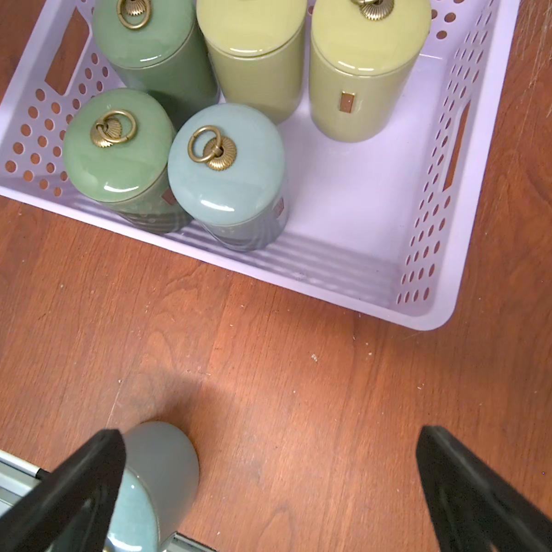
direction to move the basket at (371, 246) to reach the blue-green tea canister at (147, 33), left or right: left
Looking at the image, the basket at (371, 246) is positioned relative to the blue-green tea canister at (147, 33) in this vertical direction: down.
